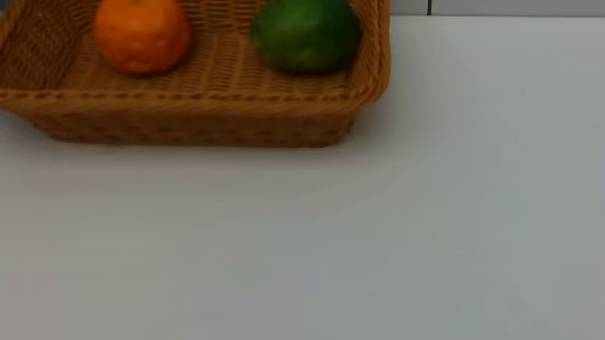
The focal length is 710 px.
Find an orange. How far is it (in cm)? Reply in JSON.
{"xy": [142, 32], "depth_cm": 55.6}
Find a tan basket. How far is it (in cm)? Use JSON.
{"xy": [223, 99], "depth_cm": 48.7}
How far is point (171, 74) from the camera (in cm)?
59.6
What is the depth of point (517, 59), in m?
0.624
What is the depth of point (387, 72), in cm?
49.7
